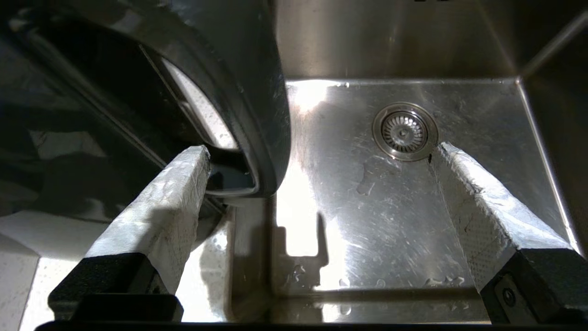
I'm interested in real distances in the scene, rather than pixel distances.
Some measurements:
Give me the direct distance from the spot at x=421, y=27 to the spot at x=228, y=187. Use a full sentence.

The spot at x=421, y=27 and the spot at x=228, y=187 are 16.9 inches apart.

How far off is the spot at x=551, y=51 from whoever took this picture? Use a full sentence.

The camera's distance to the spot at x=551, y=51 comes out to 19.7 inches.

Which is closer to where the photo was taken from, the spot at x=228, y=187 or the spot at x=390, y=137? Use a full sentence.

In the depth comparison of the spot at x=228, y=187 and the spot at x=390, y=137, the closer one is the spot at x=228, y=187.

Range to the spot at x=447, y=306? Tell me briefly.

The spot at x=447, y=306 is at a depth of 17.1 inches.

